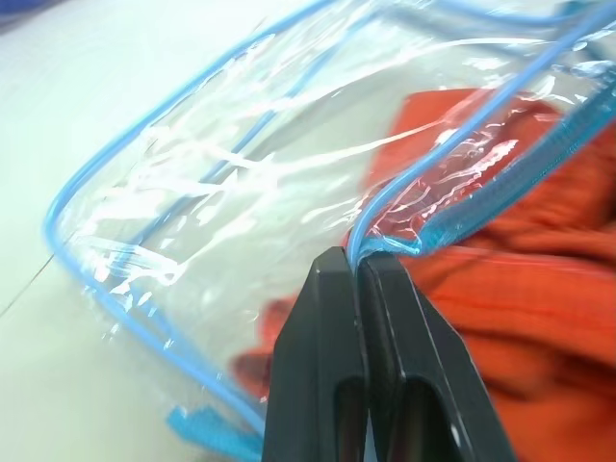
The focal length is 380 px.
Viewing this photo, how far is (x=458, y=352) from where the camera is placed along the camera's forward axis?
61mm

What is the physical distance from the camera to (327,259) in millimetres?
84

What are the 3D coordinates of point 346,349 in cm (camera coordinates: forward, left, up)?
(6.1, -0.6, -1.9)

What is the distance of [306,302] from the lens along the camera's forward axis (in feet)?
0.237

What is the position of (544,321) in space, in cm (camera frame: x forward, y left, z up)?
(9.2, -5.8, -2.2)

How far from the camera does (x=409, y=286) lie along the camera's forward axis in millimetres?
72

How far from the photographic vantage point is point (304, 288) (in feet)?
0.250

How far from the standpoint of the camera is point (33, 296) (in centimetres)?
20.0

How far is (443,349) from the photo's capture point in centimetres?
6.1

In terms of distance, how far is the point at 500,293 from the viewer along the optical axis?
9.9 cm

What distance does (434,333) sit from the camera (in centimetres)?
6.4

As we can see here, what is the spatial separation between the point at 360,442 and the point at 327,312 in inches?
0.83

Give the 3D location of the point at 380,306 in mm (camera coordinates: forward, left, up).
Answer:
(68, -13, -13)

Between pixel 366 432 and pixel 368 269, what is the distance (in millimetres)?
31
